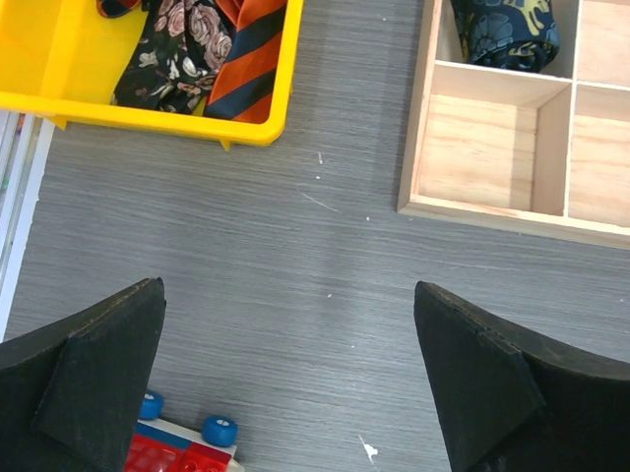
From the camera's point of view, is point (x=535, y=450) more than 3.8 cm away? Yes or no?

Yes

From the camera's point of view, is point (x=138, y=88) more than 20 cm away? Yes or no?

Yes

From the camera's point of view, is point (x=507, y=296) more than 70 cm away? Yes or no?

No

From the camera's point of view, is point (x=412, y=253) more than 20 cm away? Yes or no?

Yes

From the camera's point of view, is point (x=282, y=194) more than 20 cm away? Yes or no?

Yes

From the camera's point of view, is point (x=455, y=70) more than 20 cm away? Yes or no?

Yes

